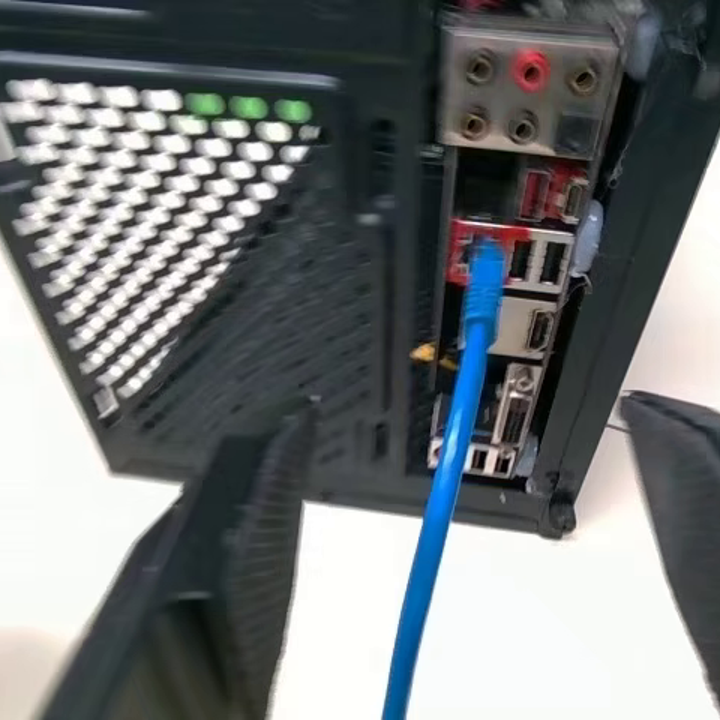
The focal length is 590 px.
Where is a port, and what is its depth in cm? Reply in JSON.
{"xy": [536, 180], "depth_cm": 14.9}
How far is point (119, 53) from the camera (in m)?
0.14
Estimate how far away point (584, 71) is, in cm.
13.1
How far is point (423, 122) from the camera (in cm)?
14.2
